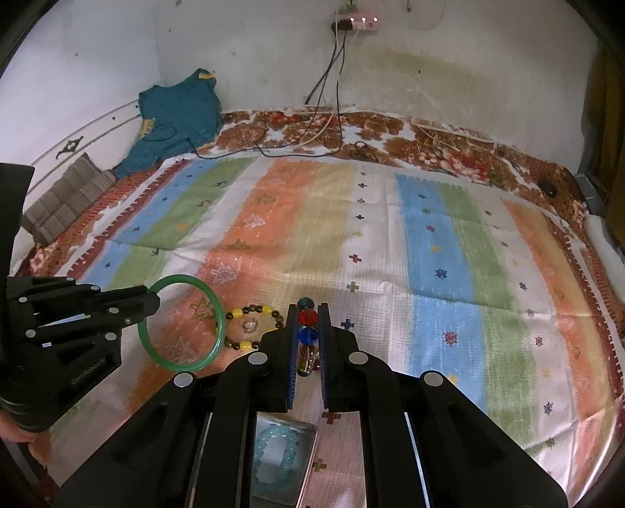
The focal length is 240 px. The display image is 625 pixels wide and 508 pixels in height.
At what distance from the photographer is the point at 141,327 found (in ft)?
0.43

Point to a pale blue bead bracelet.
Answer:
[281, 457]

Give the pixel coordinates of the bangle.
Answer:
[221,324]

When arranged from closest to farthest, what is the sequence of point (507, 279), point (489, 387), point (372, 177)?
point (489, 387)
point (507, 279)
point (372, 177)

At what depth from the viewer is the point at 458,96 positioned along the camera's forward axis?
0.63 meters

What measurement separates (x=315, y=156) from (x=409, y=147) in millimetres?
319

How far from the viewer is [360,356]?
0.08 m

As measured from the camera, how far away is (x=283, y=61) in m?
0.72

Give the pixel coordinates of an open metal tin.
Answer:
[313, 442]

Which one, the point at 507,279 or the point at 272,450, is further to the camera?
the point at 507,279

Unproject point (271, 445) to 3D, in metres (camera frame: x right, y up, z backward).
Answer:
(-0.040, -0.188, -0.181)

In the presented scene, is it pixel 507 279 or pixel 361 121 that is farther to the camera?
pixel 361 121

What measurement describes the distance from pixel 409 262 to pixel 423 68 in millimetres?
777

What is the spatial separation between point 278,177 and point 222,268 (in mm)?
286

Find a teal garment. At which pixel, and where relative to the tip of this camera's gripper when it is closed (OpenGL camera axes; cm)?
[180, 113], offset (-53.3, 60.9, -61.4)

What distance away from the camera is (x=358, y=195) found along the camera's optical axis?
491 millimetres

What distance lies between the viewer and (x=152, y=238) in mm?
399

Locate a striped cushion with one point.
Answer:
(66,199)

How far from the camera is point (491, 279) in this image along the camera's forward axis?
32.8cm

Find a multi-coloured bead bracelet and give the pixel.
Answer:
[308, 335]

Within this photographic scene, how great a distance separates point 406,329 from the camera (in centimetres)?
27.5

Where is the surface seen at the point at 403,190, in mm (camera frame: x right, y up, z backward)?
(214, 152, -517)

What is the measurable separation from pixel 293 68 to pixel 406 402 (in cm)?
103.8
